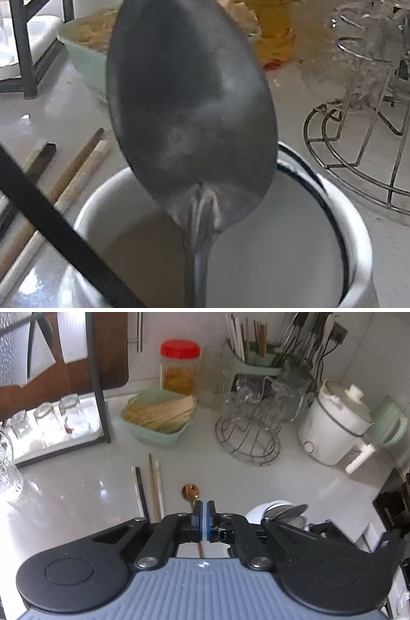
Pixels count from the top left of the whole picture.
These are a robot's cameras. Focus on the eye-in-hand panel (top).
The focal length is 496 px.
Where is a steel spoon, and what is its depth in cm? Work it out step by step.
Pixel: (191, 107)
Edge pixels: (134, 173), (276, 123)
Size in pixels = √((276 - 134)² + (173 - 123)²) = 151 px
Real size ≈ 2.9 cm
Depth = focal length × real size / size in pixels = 496 × 2.9 / 151 = 9.5 cm
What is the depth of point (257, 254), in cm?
10.3
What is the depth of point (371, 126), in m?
0.376
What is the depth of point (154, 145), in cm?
9.2
